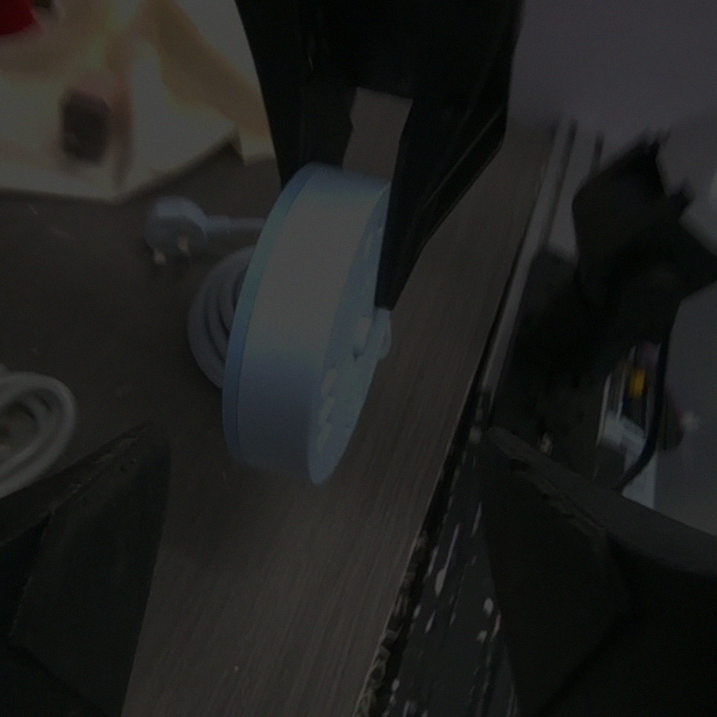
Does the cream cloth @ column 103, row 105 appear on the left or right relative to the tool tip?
left

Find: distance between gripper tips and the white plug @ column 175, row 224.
289 mm

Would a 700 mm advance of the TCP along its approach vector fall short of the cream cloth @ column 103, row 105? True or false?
false

